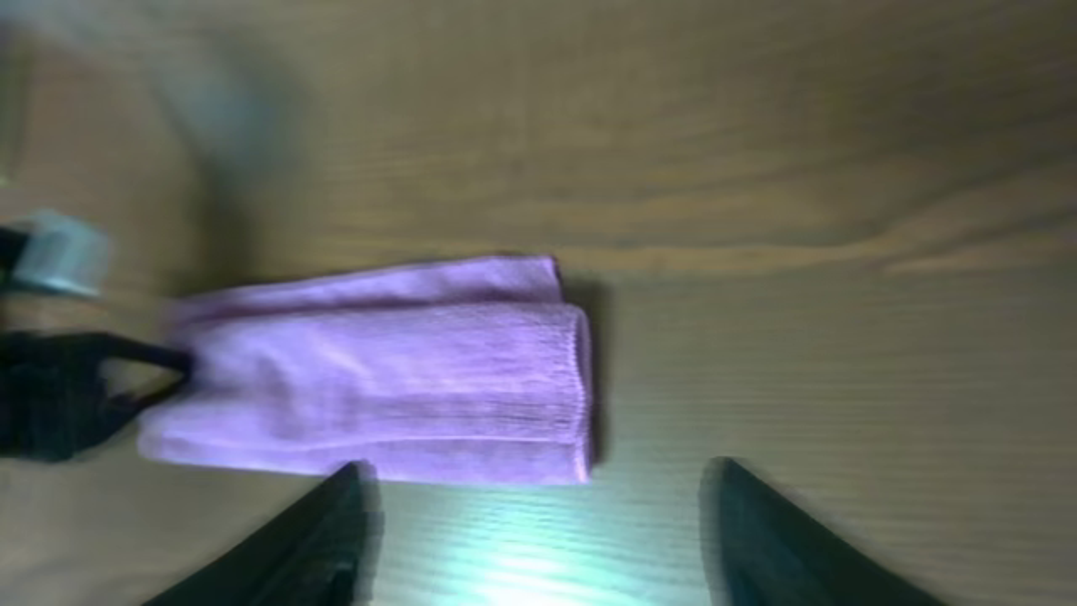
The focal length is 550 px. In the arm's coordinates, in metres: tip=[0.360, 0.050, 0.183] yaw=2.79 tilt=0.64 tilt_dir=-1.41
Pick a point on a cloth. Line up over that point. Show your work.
Cloth: at (409, 369)
Spot straight below the gripper: (666, 414)
Error right in the image ≈ -0.149 m
Error up in the image ≈ 0.022 m
Image right, in the arm's axes = (cos(yaw), sin(yaw)) = (cos(2.79), sin(2.79)) = (-0.939, 0.344)
Image up, in the arm's axes = (-sin(yaw), cos(yaw)) = (-0.344, -0.939)
Move = error right * image right + error up * image up = -0.149 * (-0.939, 0.344) + 0.022 * (-0.344, -0.939) = (0.132, -0.072) m
Goal = tip + move = (0.360, 0.050) + (0.132, -0.072) = (0.492, -0.022) m
Length of the move = sqrt(0.132^2 + (-0.072)^2) = 0.150 m
Lined up before the move (within 0.02 m)? 0.150 >= 0.02, so no
